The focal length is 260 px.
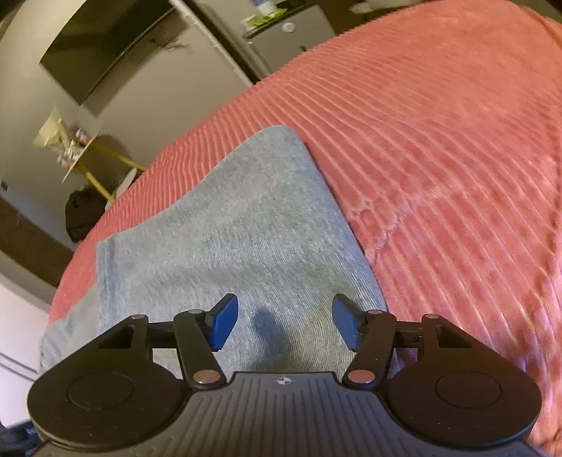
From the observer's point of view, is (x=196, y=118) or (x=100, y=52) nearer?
(x=100, y=52)

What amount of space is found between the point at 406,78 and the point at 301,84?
0.161 meters

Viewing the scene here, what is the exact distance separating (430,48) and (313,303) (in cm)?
36.6

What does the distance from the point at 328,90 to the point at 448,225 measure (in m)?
0.240

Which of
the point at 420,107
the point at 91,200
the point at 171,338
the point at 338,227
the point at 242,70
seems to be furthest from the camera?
the point at 91,200

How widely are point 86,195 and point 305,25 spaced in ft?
6.147

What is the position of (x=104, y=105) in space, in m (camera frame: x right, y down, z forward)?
(-1.281, -0.957, 1.341)

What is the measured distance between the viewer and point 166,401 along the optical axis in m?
0.046

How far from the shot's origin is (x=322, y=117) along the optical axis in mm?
262

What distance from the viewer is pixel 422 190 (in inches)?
6.35

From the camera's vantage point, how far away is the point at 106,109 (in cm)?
136.6

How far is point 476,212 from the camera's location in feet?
0.437

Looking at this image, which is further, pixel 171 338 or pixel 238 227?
pixel 238 227

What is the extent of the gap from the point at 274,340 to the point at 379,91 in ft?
0.879

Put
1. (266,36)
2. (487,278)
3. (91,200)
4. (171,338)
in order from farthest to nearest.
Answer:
(91,200)
(266,36)
(487,278)
(171,338)

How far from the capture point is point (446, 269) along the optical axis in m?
0.131

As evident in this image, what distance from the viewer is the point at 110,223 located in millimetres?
468

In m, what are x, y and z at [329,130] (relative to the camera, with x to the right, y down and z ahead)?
(0.044, -0.109, 0.243)

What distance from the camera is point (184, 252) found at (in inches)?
8.30

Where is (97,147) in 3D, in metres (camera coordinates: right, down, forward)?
(-1.391, -0.688, 1.488)

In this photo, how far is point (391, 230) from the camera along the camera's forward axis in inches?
6.34

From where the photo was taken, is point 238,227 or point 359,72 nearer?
point 238,227

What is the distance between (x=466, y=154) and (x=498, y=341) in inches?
5.18
